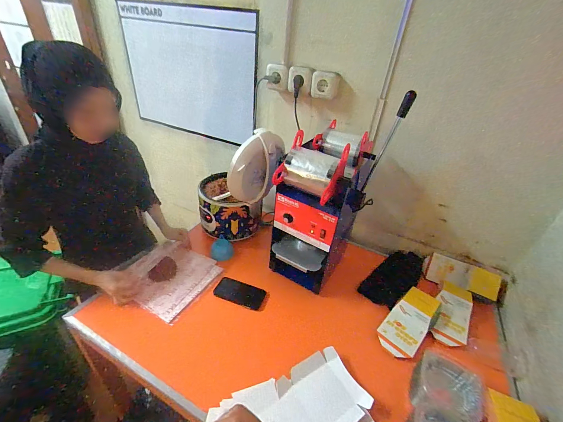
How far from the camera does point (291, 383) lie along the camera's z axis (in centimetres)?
65.2

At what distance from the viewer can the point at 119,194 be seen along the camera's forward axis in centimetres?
91.5

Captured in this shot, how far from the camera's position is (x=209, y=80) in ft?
3.727

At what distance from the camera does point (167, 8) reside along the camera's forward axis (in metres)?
1.068

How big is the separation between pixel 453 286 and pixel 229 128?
1.064 m

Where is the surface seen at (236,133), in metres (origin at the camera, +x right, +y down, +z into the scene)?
(-0.199, -0.342, 1.178)

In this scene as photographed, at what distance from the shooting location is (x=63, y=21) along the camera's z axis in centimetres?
123.4

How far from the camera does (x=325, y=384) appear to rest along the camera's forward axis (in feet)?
2.130

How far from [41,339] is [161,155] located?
0.940 m

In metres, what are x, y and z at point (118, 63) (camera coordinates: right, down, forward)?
(-0.790, -0.715, 1.285)

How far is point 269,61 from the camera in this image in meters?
0.965

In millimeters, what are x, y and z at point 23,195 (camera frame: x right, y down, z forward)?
(-708, -41, 730)

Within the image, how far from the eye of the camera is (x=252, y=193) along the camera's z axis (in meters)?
0.931

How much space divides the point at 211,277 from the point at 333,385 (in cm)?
48.8

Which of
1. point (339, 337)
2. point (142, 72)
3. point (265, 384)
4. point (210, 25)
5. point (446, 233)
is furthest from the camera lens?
point (142, 72)

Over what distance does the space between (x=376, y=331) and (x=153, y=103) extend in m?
1.395

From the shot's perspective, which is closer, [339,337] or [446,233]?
[339,337]

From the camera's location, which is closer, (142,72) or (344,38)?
(344,38)

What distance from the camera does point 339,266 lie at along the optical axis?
92.8 cm

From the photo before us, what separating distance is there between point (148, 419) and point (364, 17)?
1.226m

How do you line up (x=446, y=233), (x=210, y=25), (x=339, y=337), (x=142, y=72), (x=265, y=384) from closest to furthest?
(x=265, y=384)
(x=339, y=337)
(x=446, y=233)
(x=210, y=25)
(x=142, y=72)

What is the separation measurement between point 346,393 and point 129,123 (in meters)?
1.536

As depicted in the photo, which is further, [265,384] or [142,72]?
[142,72]
